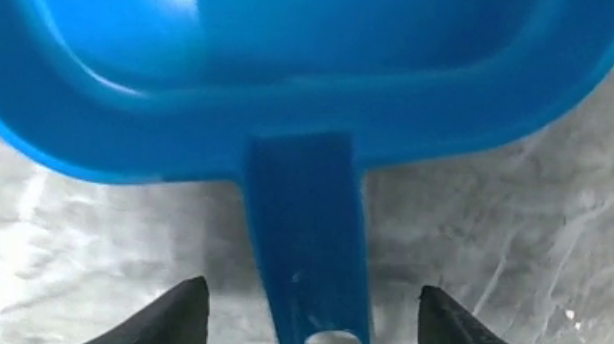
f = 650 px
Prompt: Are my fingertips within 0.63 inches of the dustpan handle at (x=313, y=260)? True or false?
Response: false

